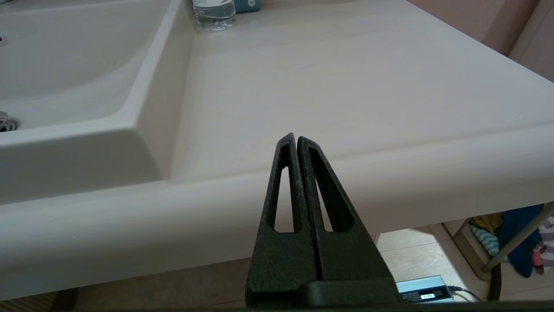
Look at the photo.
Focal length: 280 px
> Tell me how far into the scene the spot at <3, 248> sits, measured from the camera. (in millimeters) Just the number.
185
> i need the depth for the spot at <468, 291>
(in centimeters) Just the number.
87.2
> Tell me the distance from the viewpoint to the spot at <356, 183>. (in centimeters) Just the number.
20.4
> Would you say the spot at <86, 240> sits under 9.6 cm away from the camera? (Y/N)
N.
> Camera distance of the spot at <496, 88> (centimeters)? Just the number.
27.2
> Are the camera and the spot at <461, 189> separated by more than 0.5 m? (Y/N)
N.
